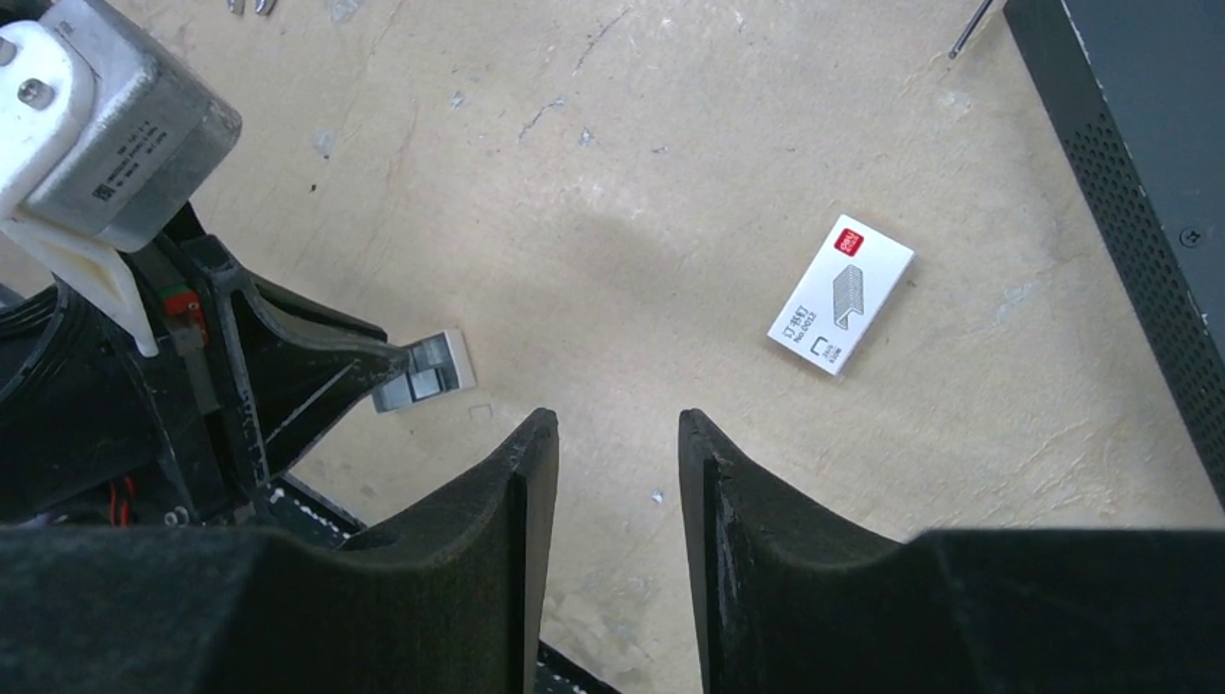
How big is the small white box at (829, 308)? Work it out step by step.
Actual size: about 5.4 cm
Endpoints: (800, 356), (878, 233)
Size in pixels = sqrt((878 - 800)^2 + (356 - 233)^2) = 146 px
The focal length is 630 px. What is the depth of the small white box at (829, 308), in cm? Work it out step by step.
Distance = focal length * actual size / size in pixels = 630 * 5.4 / 146 = 23.3 cm
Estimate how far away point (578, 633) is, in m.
0.303
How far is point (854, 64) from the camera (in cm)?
24.4
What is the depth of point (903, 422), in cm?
24.8
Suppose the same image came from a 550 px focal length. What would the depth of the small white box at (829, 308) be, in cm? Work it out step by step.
Distance = focal length * actual size / size in pixels = 550 * 5.4 / 146 = 20.3 cm
